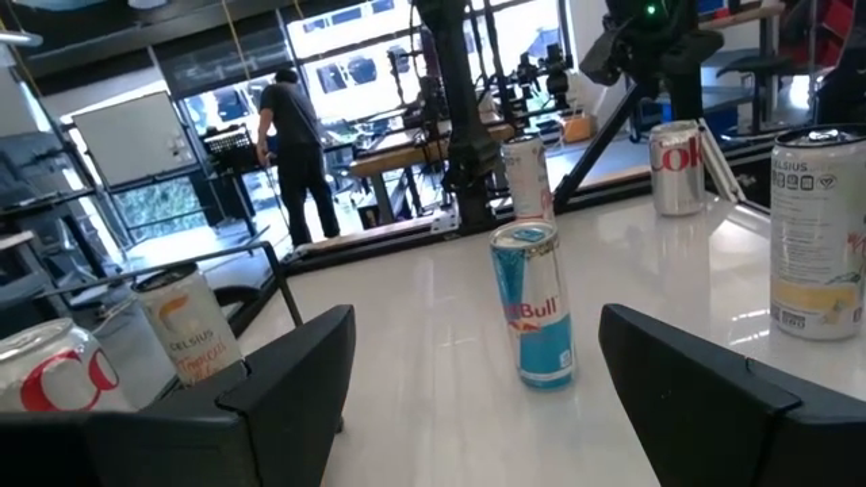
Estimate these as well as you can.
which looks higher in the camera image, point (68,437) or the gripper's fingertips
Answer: the gripper's fingertips
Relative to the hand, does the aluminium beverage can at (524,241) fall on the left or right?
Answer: right
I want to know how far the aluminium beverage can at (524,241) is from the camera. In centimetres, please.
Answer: 32.7
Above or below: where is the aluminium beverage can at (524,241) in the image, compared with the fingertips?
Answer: above
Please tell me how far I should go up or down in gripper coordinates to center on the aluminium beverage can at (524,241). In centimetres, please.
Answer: down by 5.2
